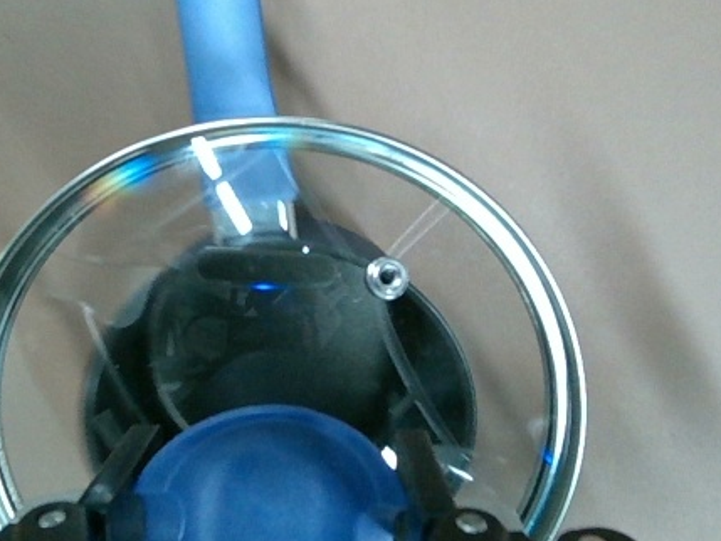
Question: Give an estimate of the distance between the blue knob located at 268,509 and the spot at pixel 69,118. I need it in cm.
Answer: 25 cm.

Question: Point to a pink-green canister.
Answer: No pink-green canister in this image.

